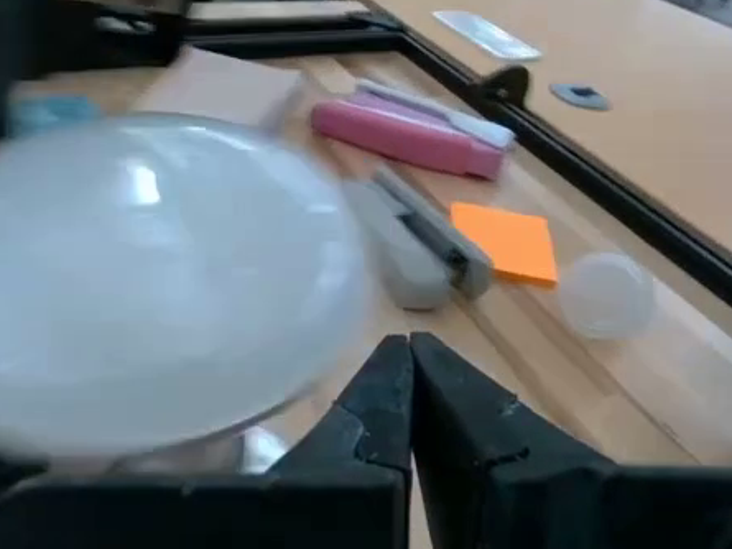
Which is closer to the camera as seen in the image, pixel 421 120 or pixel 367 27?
pixel 421 120

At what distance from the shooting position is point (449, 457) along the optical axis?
0.244 feet

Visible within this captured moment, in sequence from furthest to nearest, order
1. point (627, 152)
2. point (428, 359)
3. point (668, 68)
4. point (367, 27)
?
1. point (668, 68)
2. point (367, 27)
3. point (627, 152)
4. point (428, 359)

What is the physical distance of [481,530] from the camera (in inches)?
2.47

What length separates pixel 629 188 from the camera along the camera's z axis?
0.458m

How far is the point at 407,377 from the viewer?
3.26 inches

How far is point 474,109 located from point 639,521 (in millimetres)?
572

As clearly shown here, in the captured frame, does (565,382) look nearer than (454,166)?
Yes

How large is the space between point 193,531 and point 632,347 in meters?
0.358

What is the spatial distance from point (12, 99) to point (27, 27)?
0.094 ft

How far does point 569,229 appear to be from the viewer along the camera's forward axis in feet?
1.409

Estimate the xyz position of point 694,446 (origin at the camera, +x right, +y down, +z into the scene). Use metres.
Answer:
(0.181, 0.095, 0.293)

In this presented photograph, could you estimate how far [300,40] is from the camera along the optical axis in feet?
1.974

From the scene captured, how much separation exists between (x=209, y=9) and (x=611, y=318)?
1.992ft

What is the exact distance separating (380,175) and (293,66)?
264mm

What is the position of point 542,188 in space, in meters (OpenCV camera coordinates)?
(0.154, -0.076, 0.468)

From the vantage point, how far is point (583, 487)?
0.039 metres

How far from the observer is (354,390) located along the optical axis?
7.8 cm

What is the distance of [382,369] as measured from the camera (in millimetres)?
86

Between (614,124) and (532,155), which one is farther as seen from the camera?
(614,124)

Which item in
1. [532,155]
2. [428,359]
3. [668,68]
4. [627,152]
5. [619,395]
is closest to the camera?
[428,359]

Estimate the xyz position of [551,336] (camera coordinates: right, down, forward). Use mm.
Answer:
(118, 39, 338)

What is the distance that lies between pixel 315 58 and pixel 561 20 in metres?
0.503
